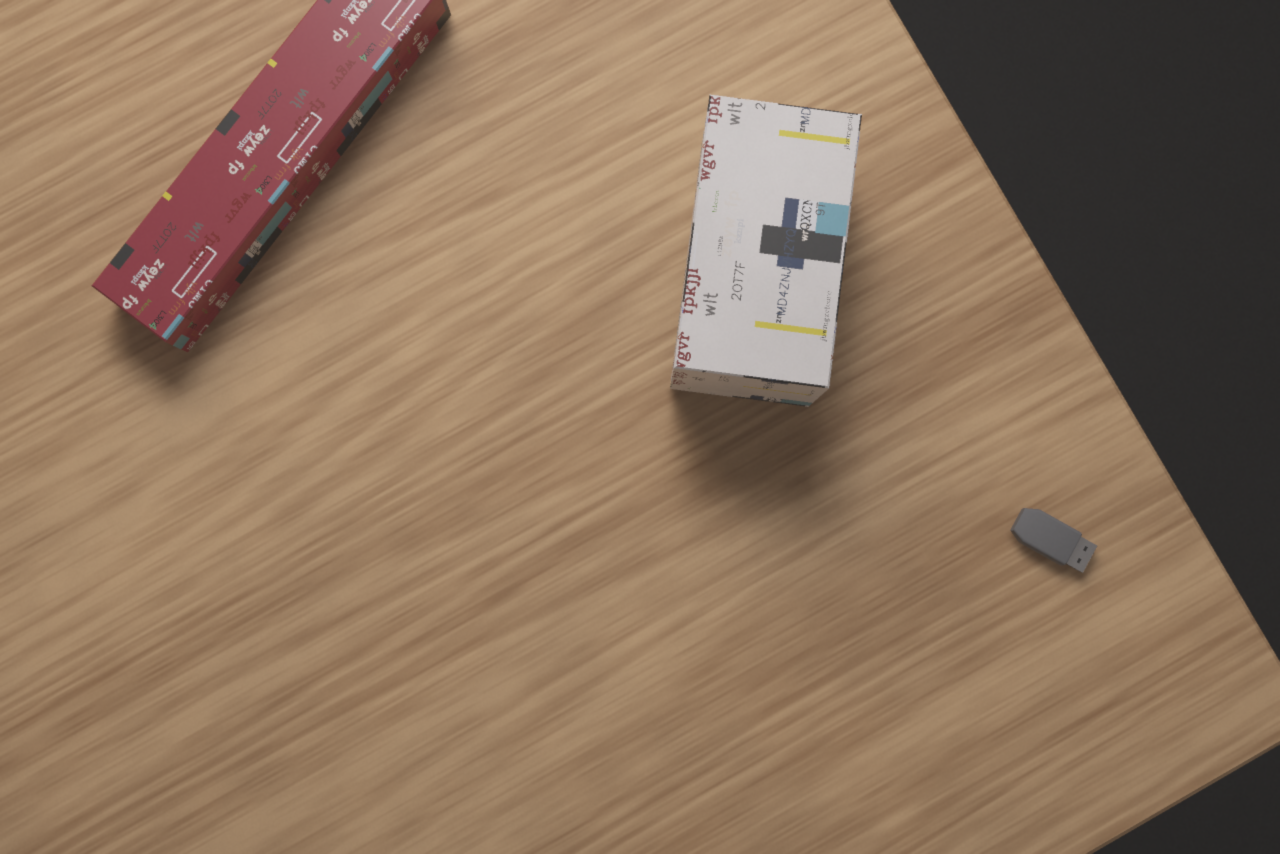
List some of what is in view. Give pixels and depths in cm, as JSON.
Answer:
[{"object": "box", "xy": [766, 251], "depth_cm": 62.2}]

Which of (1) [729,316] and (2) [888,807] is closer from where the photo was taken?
(1) [729,316]

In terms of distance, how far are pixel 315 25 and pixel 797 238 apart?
238 mm

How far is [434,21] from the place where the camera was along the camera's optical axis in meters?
0.694

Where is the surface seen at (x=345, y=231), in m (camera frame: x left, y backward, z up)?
(0.137, -0.700, 0.091)

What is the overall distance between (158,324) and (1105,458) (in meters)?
0.430

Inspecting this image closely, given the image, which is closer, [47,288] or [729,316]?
[729,316]

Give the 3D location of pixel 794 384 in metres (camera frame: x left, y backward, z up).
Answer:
(-0.064, -0.619, 0.017)

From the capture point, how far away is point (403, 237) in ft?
2.294

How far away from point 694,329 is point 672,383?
0.187 feet

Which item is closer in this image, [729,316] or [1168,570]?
[729,316]

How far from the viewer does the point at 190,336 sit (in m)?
0.683

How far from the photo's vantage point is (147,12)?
2.324 ft

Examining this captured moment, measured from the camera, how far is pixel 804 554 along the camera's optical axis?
0.687 m

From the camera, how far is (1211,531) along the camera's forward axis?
5.246ft

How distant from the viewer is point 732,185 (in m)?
0.624

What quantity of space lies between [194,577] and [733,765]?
0.850ft

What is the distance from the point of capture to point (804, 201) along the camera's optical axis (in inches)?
24.54
